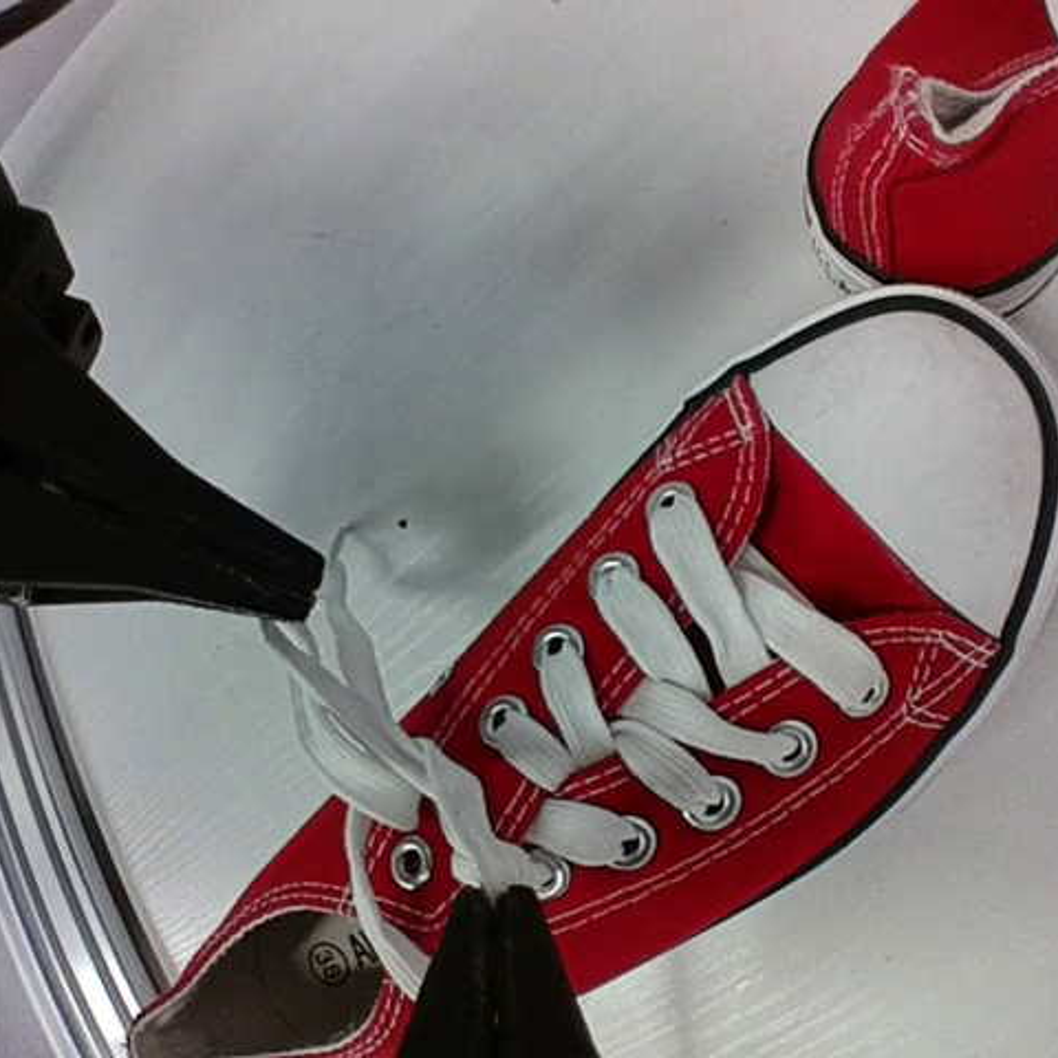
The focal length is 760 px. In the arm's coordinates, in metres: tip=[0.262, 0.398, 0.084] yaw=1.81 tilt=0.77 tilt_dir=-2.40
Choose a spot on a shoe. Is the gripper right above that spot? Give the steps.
Shoe: at (768, 638)
Going straight down, the gripper lands at: (516, 910)
Offset right in the picture ≈ 0.030 m
Offset up in the picture ≈ 0.038 m
Picture right, in the arm's axes = (cos(yaw), sin(yaw)) = (cos(1.81), sin(1.81)) = (-0.237, 0.972)
Picture up, in the arm's axes = (-sin(yaw), cos(yaw)) = (-0.972, -0.237)
Move = offset right · picture right + offset up · picture up = 0.030 · (-0.237, 0.972) + 0.038 · (-0.972, -0.237) = (-0.044, 0.020) m
New position = tip + move = (0.262, 0.398) + (-0.044, 0.020) = (0.218, 0.418) m
Length of the move = √((-0.044)² + 0.020²) = 0.048 m
Lined up (within 0.02 m)? 0.048 ≥ 0.02, so no
